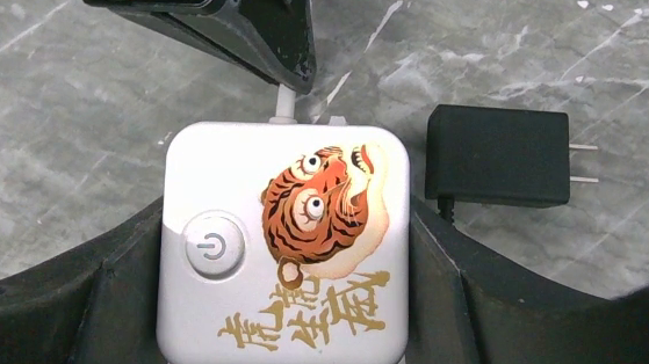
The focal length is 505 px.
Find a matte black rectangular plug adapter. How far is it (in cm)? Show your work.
Pixel: (497, 155)
Edges: (426, 162), (569, 162)
Span in the image = 569 - 426 = 143 px
Real span ≈ 5.1 cm
Distance from the camera = focal length * real span / span in the image = 505 * 5.1 / 143 = 18.0 cm
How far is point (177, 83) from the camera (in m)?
0.221
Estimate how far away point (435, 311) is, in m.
0.099
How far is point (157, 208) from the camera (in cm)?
12.7
